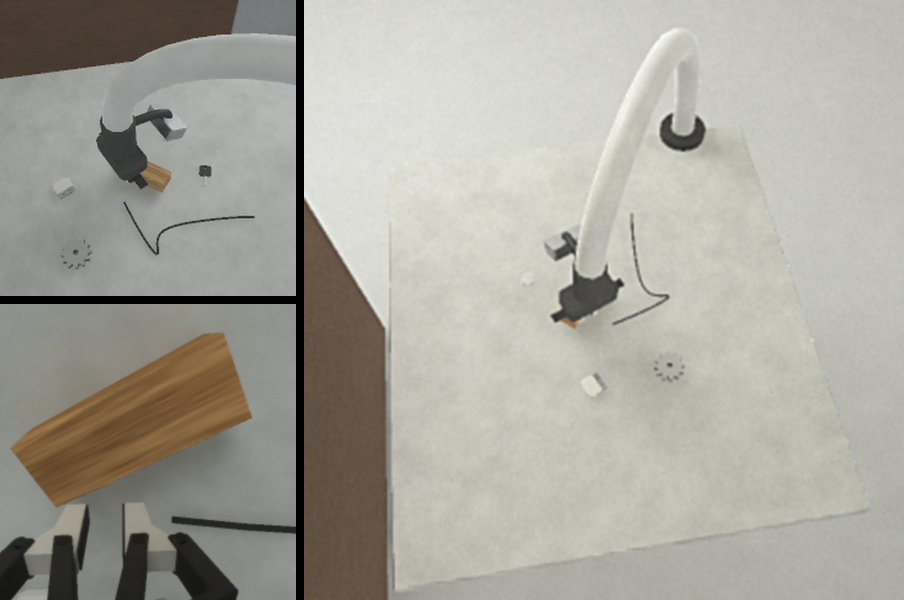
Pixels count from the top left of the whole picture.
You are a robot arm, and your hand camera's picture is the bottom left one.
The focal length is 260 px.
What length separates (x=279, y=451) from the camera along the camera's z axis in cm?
14.1

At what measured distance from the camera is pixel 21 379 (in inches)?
4.62

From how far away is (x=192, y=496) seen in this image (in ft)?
0.488

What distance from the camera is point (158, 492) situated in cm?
14.7

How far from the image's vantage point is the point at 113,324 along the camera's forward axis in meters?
0.112

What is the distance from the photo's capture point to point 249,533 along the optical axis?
0.162 m

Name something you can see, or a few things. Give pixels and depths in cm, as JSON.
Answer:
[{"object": "block", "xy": [136, 420], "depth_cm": 10.0}]

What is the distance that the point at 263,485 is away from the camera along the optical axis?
0.148m

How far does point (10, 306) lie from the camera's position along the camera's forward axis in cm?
10.6
